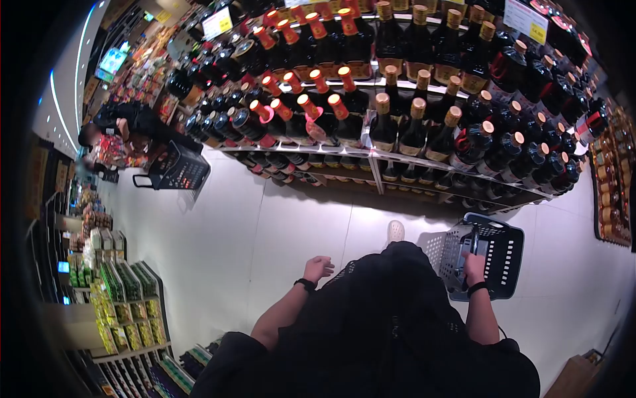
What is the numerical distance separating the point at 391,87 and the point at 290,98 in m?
0.380

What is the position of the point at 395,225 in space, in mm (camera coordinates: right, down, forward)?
(407, 130, 1352)

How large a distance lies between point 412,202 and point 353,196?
43.1 cm

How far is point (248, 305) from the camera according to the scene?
1666 millimetres

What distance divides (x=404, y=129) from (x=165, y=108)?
2890 millimetres

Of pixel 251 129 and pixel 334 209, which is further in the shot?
pixel 334 209

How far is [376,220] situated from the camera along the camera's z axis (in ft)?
4.859

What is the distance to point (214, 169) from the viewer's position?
6.708ft

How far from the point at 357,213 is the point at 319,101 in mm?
972

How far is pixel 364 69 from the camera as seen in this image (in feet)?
1.687

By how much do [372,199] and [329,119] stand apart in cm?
92.6

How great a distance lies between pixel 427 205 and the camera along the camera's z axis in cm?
130.6

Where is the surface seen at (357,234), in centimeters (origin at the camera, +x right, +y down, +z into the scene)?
(16.9, 20.9, 151.7)

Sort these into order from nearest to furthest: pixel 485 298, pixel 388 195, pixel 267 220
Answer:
pixel 485 298, pixel 388 195, pixel 267 220

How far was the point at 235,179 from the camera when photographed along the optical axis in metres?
1.905

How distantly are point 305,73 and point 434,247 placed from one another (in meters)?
1.313

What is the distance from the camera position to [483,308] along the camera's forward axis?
14.45 inches

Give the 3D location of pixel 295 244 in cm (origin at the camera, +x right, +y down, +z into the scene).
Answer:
(-31.8, 31.5, 163.5)

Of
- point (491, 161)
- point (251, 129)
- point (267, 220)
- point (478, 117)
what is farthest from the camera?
point (267, 220)

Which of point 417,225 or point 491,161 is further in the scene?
point 417,225

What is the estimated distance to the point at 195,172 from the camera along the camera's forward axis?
73.01 inches

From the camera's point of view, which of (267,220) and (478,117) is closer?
(478,117)

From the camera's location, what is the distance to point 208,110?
730 millimetres
